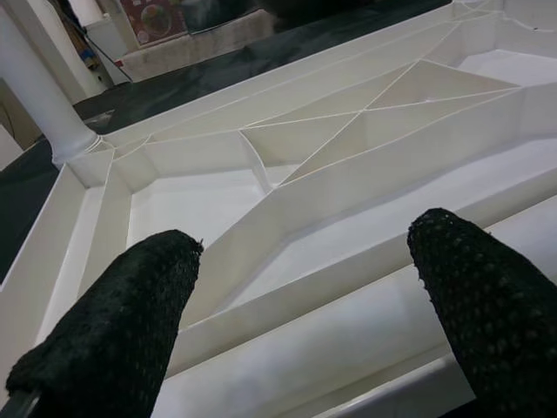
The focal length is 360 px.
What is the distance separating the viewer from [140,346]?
0.216ft

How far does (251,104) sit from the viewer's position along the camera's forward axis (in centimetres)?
32.6

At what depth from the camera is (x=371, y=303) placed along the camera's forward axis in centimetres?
12.8

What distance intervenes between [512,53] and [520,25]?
2.3 cm

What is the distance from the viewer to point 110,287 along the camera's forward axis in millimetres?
67

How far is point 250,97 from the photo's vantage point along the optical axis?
325 mm

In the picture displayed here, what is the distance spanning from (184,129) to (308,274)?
23.7 centimetres

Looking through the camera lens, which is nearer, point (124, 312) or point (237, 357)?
point (124, 312)

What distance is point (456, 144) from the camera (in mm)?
190

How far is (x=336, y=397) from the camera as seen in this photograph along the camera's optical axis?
119 millimetres

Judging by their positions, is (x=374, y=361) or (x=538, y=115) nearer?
(x=374, y=361)

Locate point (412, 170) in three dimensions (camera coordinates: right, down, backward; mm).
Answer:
(71, -21, -190)

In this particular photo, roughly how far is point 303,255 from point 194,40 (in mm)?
1048

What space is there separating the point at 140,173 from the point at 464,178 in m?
0.245

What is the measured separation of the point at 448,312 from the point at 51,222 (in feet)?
0.829

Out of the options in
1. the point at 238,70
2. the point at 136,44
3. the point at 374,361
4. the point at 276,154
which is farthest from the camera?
the point at 136,44

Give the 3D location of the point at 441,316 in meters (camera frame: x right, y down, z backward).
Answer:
(0.038, 0.026, -0.085)

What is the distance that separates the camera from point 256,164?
23.5 cm

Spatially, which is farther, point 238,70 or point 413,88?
point 238,70

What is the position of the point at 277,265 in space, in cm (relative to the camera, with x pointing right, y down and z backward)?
(-0.2, 2.7, -17.3)

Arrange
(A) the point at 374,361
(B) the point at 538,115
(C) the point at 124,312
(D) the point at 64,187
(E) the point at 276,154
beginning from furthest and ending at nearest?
(D) the point at 64,187 → (E) the point at 276,154 → (B) the point at 538,115 → (A) the point at 374,361 → (C) the point at 124,312

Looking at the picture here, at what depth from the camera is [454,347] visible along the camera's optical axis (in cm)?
7.9

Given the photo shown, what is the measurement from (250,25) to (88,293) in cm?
112.5
